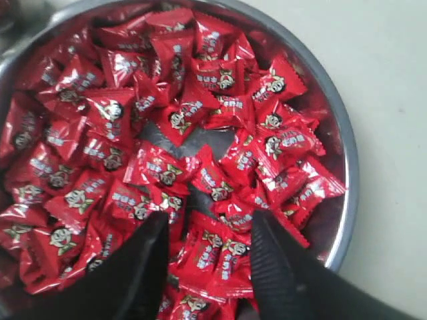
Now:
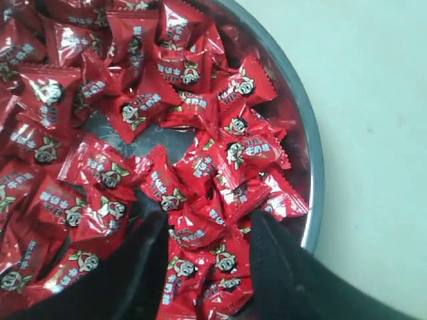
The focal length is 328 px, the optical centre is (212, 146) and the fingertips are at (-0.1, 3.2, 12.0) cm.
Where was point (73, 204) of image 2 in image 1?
[139, 201]
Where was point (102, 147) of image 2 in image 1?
[157, 151]
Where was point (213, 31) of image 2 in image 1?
[243, 38]
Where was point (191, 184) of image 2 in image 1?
[236, 176]
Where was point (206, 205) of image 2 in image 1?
[251, 193]
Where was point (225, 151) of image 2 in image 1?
[264, 144]
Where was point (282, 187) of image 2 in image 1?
[319, 171]
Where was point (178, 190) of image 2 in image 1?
[225, 182]
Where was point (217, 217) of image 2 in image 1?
[262, 203]
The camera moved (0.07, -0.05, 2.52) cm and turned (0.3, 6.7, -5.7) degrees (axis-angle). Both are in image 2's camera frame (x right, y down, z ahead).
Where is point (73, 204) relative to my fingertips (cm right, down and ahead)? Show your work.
In image 1: (139, 201)
Lens distortion: small
Without the rotation = (139, 201) rotated by (-0.3, -6.7, 5.7) degrees = (92, 195)
Parallax in x = 92 - 73 = 19 px
Pixels from centre = 92 - 212 = -120 px
Depth = (focal length * move right - pixels from centre * move ahead) / parallax = (328 * 0.07 - (-120) * 2.52) / 19 = (22.96 - (-302.4)) / 19 = 325.36 / 19 = 17.1 cm
Right of the camera = (x - centre x) * depth / focal length = (73 - 212) * 17.1 / 328 = -7.2 cm
Down from the camera = (y - centre y) * depth / focal length = (204 - 146) * 17.1 / 328 = 3.0 cm
From the fingertips = (right, down, depth) - fingertips = (-7.2, 3.0, 17.1) - (-0.1, 3.2, 12.0) = (-7.1, -0.2, 5.1) cm
Is that point where the fingertips would close? no
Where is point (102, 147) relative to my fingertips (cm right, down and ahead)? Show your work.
In image 1: (157, 151)
Lens distortion: small
Without the rotation = (157, 151) rotated by (-0.3, -6.7, 5.7) degrees = (116, 145)
Parallax in x = 116 - 102 = 14 px
Pixels from centre = 116 - 212 = -96 px
Depth = (focal length * move right - pixels from centre * move ahead) / parallax = (328 * 0.07 - (-96) * 2.52) / 14 = (22.96 - (-241.92)) / 14 = 264.88 / 14 = 18.9 cm
Right of the camera = (x - centre x) * depth / focal length = (102 - 212) * 18.9 / 328 = -6.3 cm
Down from the camera = (y - centre y) * depth / focal length = (147 - 146) * 18.9 / 328 = 0.1 cm
From the fingertips = (right, down, depth) - fingertips = (-6.3, 0.1, 18.9) - (-0.1, 3.2, 12.0) = (-6.2, -3.1, 6.9) cm
Is that point where the fingertips would close? no
